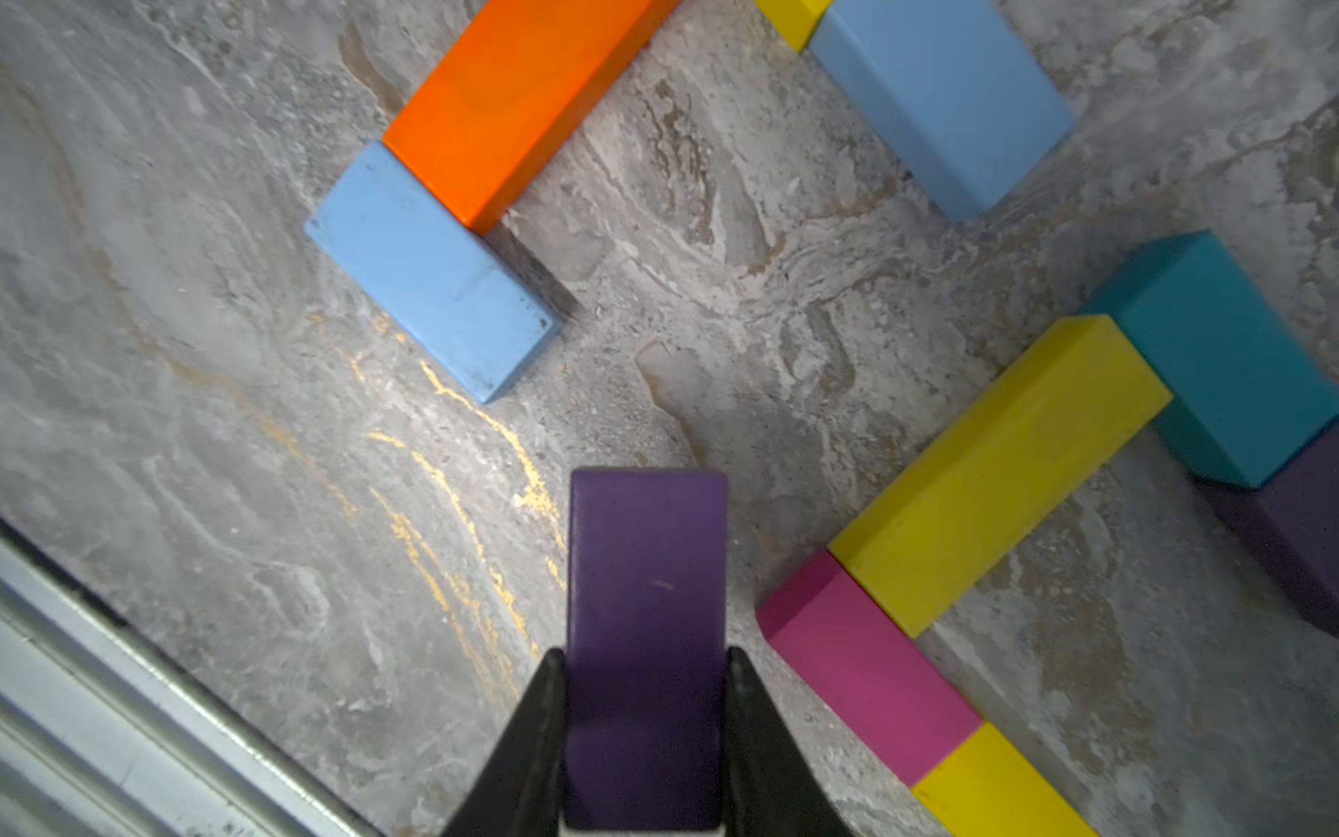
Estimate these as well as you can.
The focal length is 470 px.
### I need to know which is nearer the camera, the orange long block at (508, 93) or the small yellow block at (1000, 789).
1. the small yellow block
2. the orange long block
2.

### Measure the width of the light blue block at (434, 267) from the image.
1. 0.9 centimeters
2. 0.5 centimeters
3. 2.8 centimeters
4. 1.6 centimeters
3.

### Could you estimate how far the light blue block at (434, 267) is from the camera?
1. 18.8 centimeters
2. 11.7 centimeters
2.

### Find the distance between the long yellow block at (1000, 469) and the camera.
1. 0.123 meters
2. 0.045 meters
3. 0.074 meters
1.

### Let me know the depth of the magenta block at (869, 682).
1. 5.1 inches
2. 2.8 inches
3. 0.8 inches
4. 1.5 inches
1.

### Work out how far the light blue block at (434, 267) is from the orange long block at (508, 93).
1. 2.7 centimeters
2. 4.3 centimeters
2.

